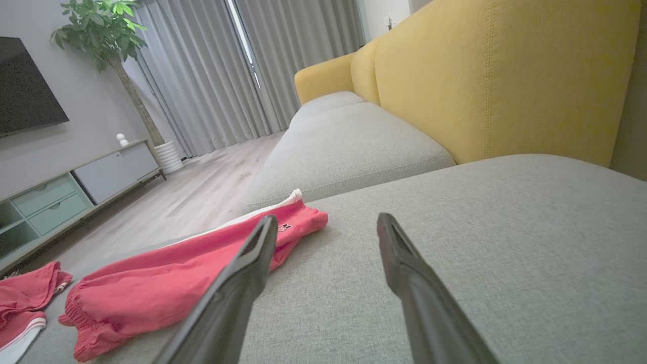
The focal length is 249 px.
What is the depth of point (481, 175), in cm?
36.7
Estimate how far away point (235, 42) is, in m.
3.138
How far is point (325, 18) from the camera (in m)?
3.020
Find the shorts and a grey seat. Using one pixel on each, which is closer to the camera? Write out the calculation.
Shorts: pixel (167, 282), depth ≈ 26.1 cm
Grey seat: pixel (504, 243), depth ≈ 23.2 cm
Depths: 23.2 < 26.1
Answer: grey seat
